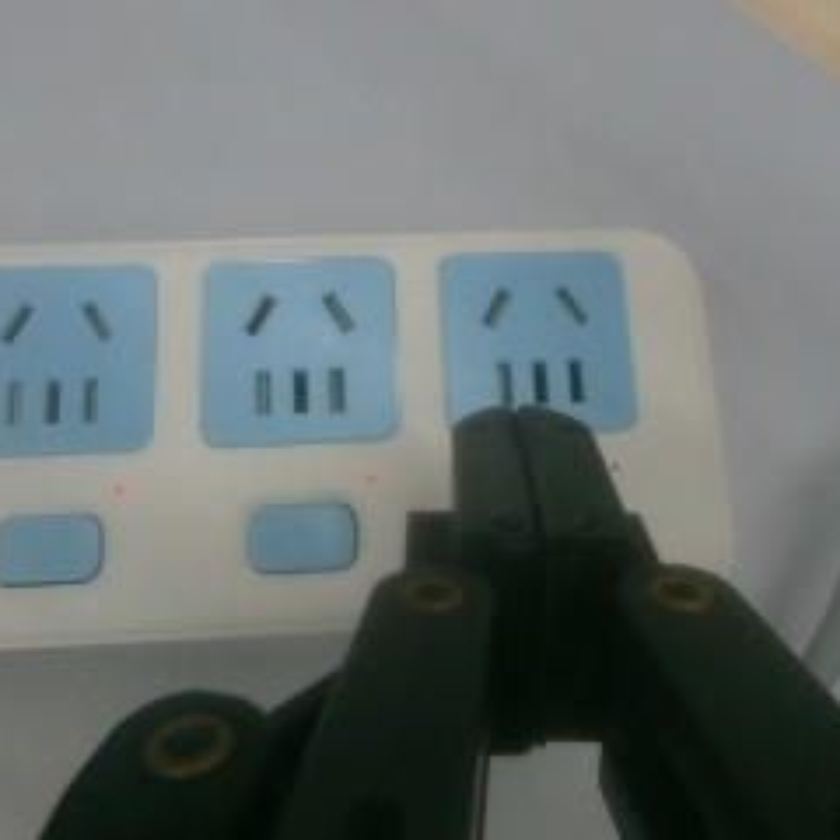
**Grasp planning: width of the blue switch button located at [302, 533]? (Unit: mm) Roughly is fine.**
Approximately 11 millimetres.

**Find the distance between the power strip and the camera. (Unit: mm) Roughly is fine.**
Approximately 128 millimetres.

**Whats the length of the blue switch button located at [302, 533]
(Unit: mm) Roughly is fine.**
Approximately 17 millimetres.

**What's the depth to the blue switch button located at [302, 533]? (Unit: mm) Roughly is fine.**
Approximately 128 millimetres.

